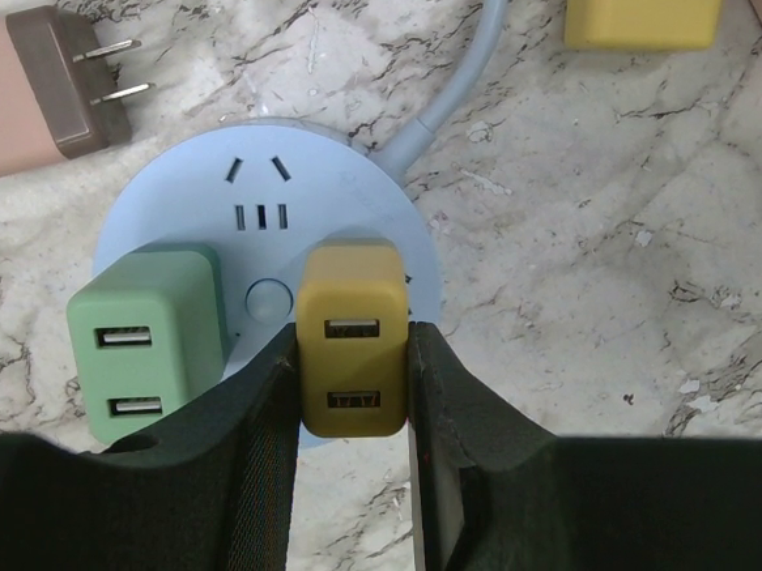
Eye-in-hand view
> Relative to the camera, where is the white power strip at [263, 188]? Axes are x right, y up, z forward; units are mm.
(-36, 22, 165)
> Where in 3D space is the green adapter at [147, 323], relative to the camera? Use the camera axes x right, y up, z forward and give the answer in mm.
(-55, -13, 129)
> Roughly where is the yellow plug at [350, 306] relative to the camera, in mm? Use x right, y up, z forward for the axes and give x, y, z.
(-8, -9, 127)
